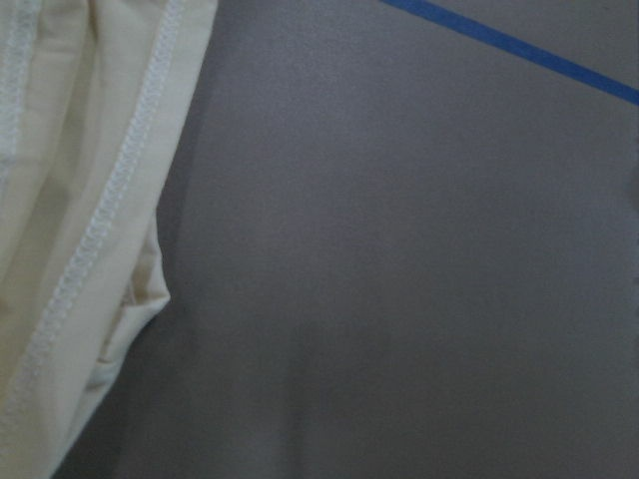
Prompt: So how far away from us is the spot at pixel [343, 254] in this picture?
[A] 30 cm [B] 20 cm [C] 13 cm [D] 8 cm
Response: [B]

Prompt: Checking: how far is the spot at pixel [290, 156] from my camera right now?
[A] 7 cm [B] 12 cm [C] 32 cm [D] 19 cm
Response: [D]

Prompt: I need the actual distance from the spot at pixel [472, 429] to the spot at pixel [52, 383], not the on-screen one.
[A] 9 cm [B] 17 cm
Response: [B]

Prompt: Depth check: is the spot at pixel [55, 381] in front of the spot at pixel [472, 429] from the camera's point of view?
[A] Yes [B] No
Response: [A]

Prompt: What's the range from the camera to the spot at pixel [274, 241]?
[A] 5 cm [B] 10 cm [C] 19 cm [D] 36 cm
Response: [C]

